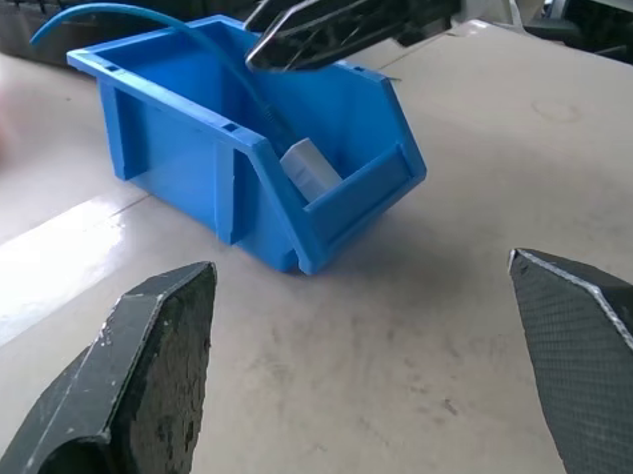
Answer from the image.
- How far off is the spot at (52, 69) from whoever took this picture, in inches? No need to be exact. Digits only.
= 18
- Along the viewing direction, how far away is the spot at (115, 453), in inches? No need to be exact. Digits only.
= 2
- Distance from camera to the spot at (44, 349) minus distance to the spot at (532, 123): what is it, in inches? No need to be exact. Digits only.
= -8
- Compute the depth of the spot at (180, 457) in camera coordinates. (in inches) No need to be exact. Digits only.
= 3
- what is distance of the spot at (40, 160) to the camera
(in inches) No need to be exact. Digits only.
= 14
